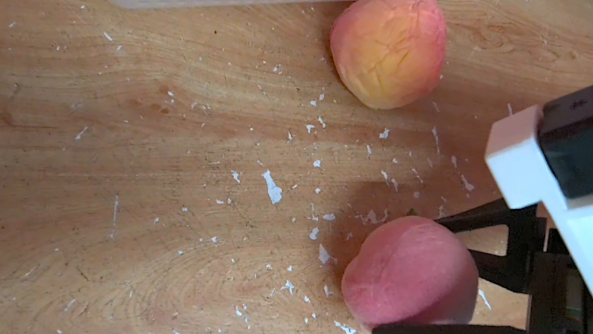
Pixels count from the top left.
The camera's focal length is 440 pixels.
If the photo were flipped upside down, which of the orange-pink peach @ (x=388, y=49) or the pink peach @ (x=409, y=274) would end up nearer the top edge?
the pink peach
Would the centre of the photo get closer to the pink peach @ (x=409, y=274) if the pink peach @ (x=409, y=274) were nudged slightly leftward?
yes
